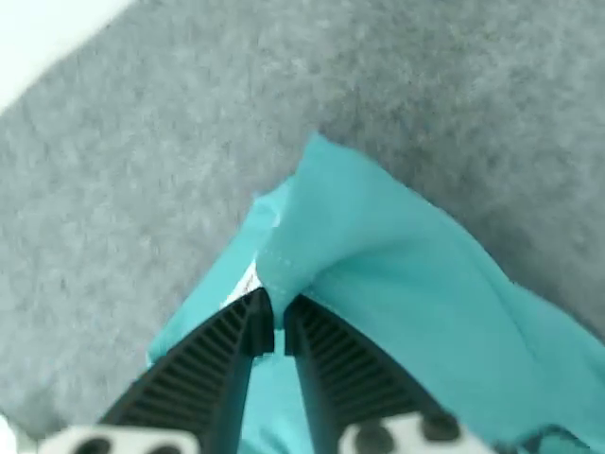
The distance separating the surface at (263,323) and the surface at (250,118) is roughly 15 cm.
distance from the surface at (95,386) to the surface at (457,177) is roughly 24 cm
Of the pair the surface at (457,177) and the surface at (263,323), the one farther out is the surface at (457,177).
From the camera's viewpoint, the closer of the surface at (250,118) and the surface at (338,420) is the surface at (338,420).
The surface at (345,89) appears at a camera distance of 22 cm.
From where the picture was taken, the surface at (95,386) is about 26 cm away.
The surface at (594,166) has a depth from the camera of 19 cm.
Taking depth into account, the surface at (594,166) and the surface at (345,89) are 12 cm apart.
